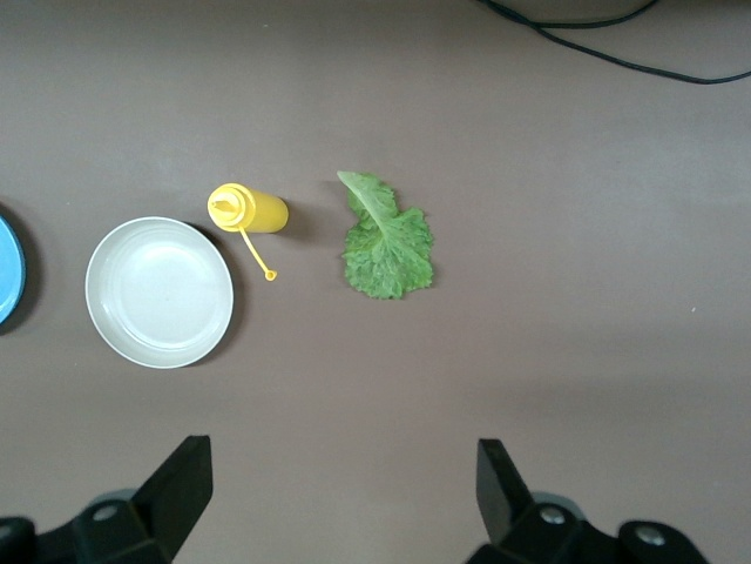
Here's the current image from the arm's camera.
Before approaching the green lettuce leaf at <387, 247>, the arm must first move 26 mm to the right and 58 mm up.
The green lettuce leaf at <387, 247> lies ahead of the gripper tips, along the gripper axis, by 405 mm.
